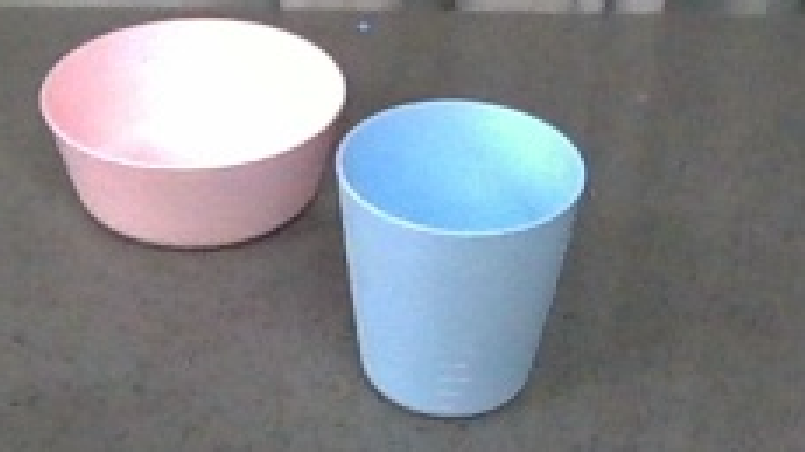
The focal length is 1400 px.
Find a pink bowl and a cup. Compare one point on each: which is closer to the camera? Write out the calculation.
Pink bowl: pixel (194, 124), depth ≈ 60.5 cm
Cup: pixel (460, 194), depth ≈ 47.5 cm
Depths: 47.5 < 60.5
Closer: cup
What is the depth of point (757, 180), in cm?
58.3
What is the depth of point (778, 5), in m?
0.729
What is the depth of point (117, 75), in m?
0.593
